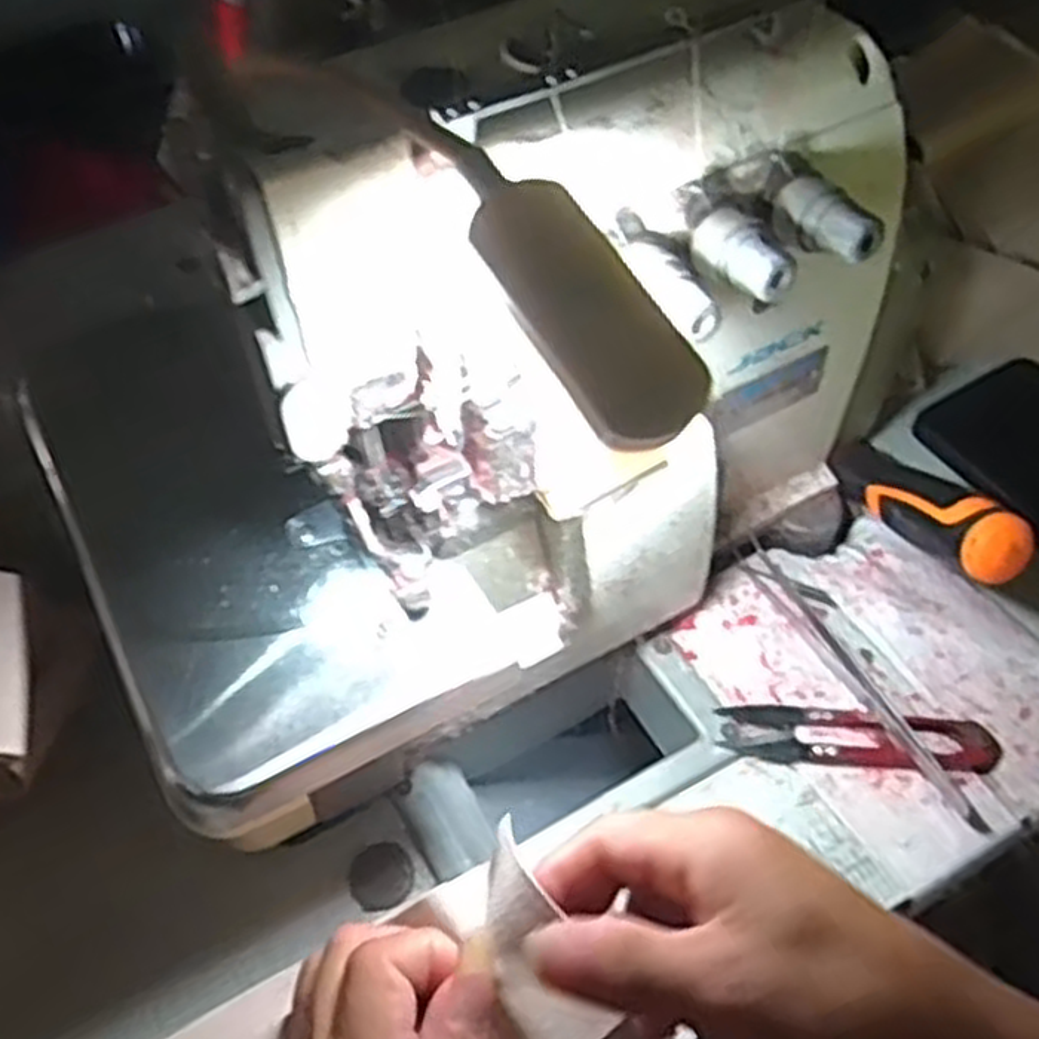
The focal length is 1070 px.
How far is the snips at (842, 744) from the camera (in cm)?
42.9
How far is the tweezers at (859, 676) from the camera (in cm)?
44.5
